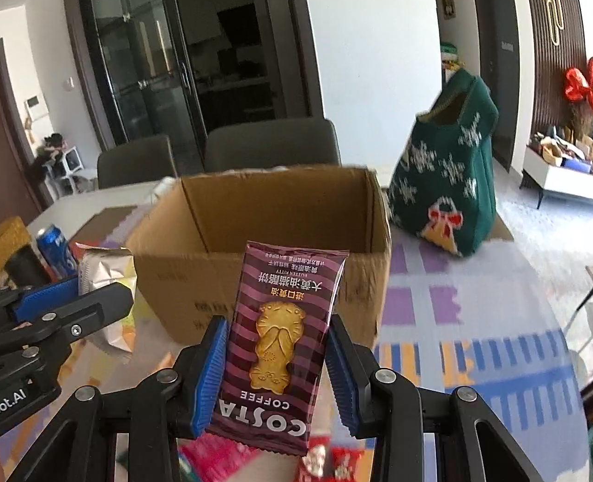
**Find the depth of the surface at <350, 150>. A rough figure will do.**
1404 mm.

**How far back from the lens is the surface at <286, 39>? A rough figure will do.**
1238 mm.

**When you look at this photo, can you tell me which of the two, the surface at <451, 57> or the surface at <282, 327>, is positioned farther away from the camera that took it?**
The surface at <451, 57>.

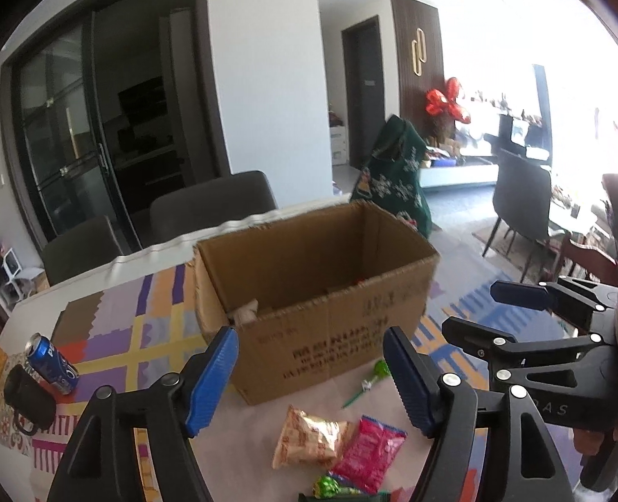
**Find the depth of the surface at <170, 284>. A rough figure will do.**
463 mm.

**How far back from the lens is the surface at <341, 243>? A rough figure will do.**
355 mm.

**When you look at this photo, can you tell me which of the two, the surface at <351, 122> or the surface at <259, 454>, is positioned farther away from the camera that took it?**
The surface at <351, 122>.

